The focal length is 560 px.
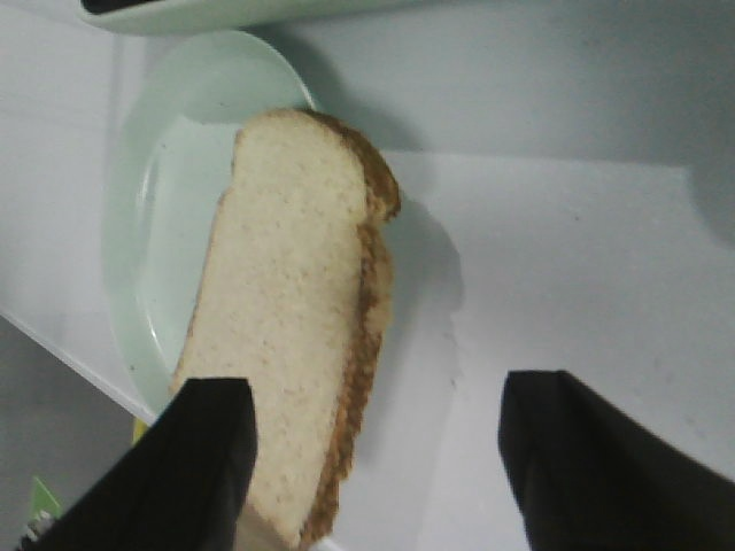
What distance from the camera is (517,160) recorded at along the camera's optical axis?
6.78 inches

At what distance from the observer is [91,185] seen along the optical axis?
35.9 cm

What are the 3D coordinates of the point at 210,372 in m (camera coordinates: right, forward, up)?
(-0.067, 0.235, -0.045)

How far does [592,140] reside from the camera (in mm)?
158

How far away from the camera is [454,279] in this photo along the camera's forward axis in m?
0.186

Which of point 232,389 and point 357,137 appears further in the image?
point 357,137

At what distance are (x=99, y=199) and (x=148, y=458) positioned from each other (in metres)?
0.310

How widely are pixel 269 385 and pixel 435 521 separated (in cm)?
7.4

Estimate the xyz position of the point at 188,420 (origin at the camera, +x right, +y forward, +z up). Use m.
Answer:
(-0.030, 0.091, -0.025)

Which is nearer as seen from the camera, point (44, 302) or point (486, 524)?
point (486, 524)

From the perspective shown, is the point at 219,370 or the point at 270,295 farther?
the point at 219,370

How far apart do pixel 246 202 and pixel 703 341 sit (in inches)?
6.25

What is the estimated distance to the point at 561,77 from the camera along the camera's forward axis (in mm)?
164

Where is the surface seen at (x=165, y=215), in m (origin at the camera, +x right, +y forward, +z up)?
(-0.109, 0.298, 0.025)

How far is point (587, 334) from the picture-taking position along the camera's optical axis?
6.22 inches

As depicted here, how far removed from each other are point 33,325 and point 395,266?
0.352 m

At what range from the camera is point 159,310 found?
12.14 inches

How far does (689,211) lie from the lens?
0.467ft

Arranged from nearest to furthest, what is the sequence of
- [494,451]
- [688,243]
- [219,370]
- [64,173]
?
[688,243] → [494,451] → [219,370] → [64,173]

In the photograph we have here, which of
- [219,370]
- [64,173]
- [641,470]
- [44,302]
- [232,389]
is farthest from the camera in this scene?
[44,302]

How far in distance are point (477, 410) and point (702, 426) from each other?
0.063 m

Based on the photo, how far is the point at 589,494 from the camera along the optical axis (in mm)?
79

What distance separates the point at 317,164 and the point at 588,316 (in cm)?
9.7
